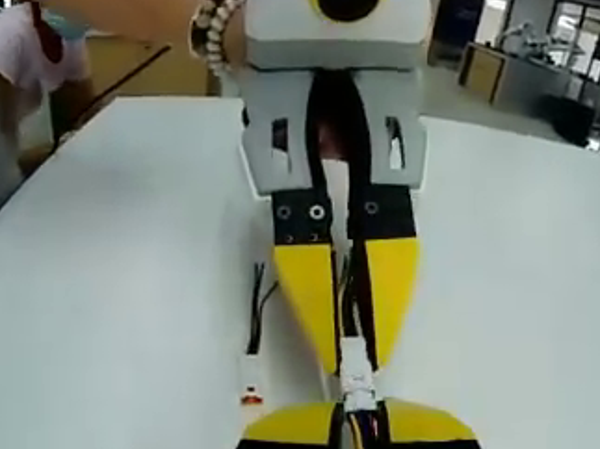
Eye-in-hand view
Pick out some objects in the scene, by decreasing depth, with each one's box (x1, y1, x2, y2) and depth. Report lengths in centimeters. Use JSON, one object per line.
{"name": "wooden cabinet", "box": [461, 45, 505, 104], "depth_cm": 472.6}
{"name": "black cable", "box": [245, 263, 279, 354], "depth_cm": 22.0}

